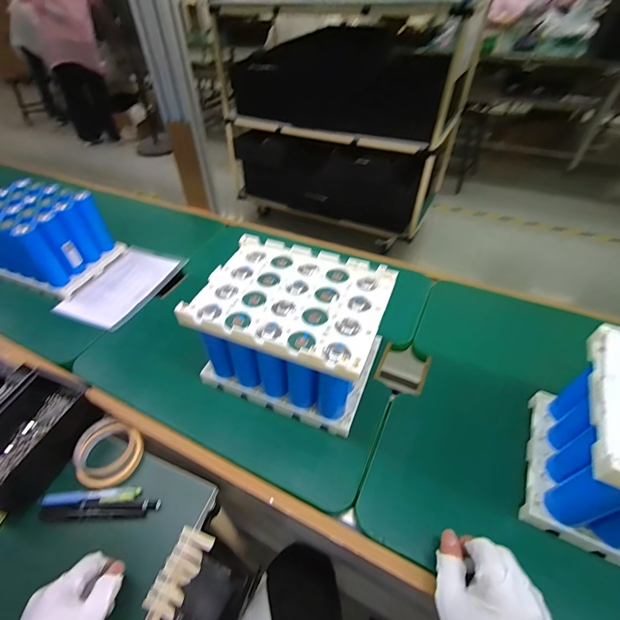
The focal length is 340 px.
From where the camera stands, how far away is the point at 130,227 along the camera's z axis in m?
0.852

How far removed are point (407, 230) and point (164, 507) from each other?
1.916 meters

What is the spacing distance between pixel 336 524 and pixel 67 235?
0.684m

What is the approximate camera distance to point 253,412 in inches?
19.39

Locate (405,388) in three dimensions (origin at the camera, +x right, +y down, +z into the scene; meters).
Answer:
(0.146, 0.122, 0.531)

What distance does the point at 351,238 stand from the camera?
224.9 centimetres

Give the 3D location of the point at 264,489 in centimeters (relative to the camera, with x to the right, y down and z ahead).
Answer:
(-6.0, 23.6, 43.0)

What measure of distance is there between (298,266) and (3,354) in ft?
1.828

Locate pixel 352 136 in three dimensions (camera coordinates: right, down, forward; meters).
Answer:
(0.215, -0.886, 1.818)

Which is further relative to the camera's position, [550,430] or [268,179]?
[268,179]

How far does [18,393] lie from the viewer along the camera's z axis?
0.476 meters

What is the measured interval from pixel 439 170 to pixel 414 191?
0.571m

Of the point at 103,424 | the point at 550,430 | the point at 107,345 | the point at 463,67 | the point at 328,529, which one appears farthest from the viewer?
the point at 463,67

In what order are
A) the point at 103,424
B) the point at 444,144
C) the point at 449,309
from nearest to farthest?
the point at 103,424, the point at 449,309, the point at 444,144

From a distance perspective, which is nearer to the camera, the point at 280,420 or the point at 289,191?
the point at 280,420

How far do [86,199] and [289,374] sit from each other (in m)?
0.566

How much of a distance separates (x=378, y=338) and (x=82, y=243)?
615 millimetres

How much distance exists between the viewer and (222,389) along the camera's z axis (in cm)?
51.5

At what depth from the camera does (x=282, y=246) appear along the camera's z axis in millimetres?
519

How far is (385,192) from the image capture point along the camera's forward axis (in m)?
1.961

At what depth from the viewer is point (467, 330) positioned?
0.693 m

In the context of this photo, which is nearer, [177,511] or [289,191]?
[177,511]

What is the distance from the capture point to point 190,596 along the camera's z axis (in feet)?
2.501
